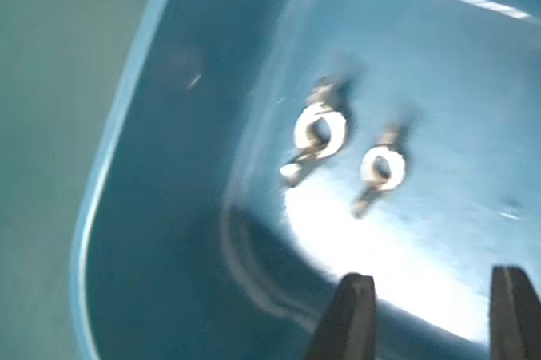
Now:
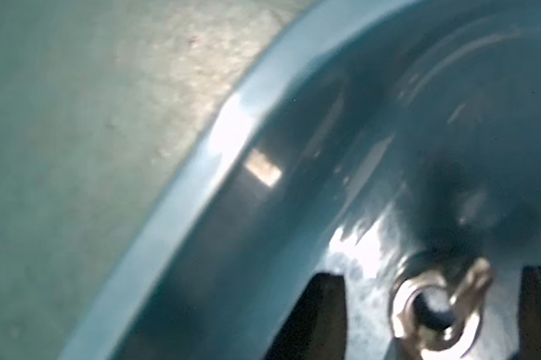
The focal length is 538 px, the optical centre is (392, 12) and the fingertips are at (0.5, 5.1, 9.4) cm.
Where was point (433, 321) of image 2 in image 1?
[322, 138]
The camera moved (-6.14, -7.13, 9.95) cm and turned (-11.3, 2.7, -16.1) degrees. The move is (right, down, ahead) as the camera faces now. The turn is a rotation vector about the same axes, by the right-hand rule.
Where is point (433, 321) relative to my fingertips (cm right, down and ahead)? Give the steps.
Same point in image 1: (322, 138)
Lens distortion: small
With the camera's turn undone = (322, 138) rotated by (11.3, -2.7, 16.1) degrees = (281, 4)
Parallax in y = 4 - 321 = -317 px
Pixels from centre = 4 - 12 = -8 px
Depth = (focal length · move down - pixels from centre · move ahead) / parallax = (538 · (-7.13) - (-8) · 9.95) / (-317) = (-3835.94 - (-79.6)) / (-317) = -3756.34 / (-317) = 11.8 cm
Right of the camera ≈ 0.9 cm
Down from the camera ≈ 6.3 cm
From the fingertips = (right, down, depth) - fingertips = (0.9, 6.3, 11.8) - (0.5, 5.1, 9.4) = (0.4, 1.2, 2.4) cm
Is that point where the fingertips would close? no
